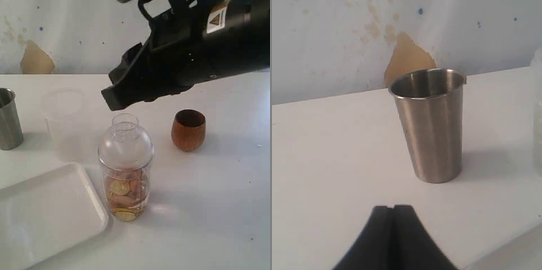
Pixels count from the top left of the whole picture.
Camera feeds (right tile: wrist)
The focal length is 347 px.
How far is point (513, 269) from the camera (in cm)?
32.0
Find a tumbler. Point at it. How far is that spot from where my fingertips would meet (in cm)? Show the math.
Where the fingertips would meet: pixel (391, 225), depth: about 12.0 cm
Tumbler: pixel (430, 125), depth: about 38.9 cm
Forward = object depth - fingertip depth = 38.9 - 12.0 = 26.9 cm
Right of the fingertips: about 4.8 cm
Down from the fingertips: about -3.9 cm
Straight-line distance = sqrt(forward^2 + right^2 + down^2) = sqrt(26.9^2 + 4.8^2 + (-3.9)^2) = 27.6 cm
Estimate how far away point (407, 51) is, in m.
0.756
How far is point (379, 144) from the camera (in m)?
0.549
